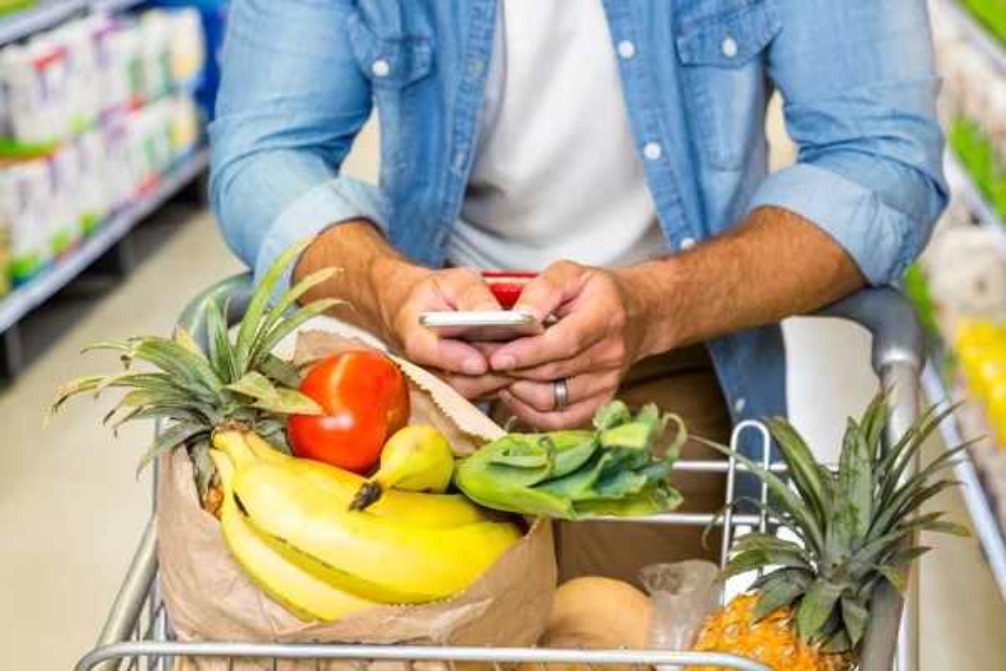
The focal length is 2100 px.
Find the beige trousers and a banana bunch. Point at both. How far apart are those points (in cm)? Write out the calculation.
Beige trousers: pixel (698, 490), depth ≈ 246.5 cm
Banana bunch: pixel (341, 539), depth ≈ 152.8 cm
Difference across the image ≈ 34.9 cm
Depth difference = 246.5 - 152.8 = 93.7 cm
Straight-line distance = √(difference across the image² + depth difference²) = √(34.9² + 93.7²) = 100.0 cm
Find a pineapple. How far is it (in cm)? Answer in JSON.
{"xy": [213, 376], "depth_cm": 162.6}
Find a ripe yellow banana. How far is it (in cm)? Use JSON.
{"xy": [366, 539], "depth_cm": 153.2}
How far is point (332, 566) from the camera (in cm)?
152.4
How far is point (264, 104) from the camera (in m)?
2.436
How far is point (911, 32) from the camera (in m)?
2.343
